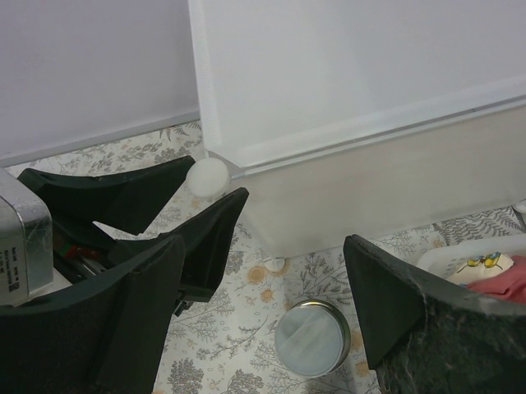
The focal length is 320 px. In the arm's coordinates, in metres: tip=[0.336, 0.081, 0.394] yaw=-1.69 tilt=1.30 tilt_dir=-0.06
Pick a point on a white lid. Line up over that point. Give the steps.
White lid: pixel (309, 336)
Going straight down, the gripper lands at: (310, 300)
Error right in the picture ≈ -0.002 m
Error up in the picture ≈ -0.037 m
Picture right, in the arm's axes = (cos(yaw), sin(yaw)) = (cos(-1.69), sin(-1.69)) = (-0.119, -0.993)
Picture up, in the arm's axes = (-sin(yaw), cos(yaw)) = (0.993, -0.119)
Move = error right × picture right + error up × picture up = -0.002 × (-0.119, -0.993) + (-0.037) × (0.993, -0.119) = (-0.037, 0.006) m
Target = tip + move = (0.336, 0.081) + (-0.037, 0.006) = (0.299, 0.087) m
Length of the move = √((-0.037)² + 0.006²) = 0.037 m
Lined up to begin with (within 0.02 m)? 0.037 ≥ 0.02, so no
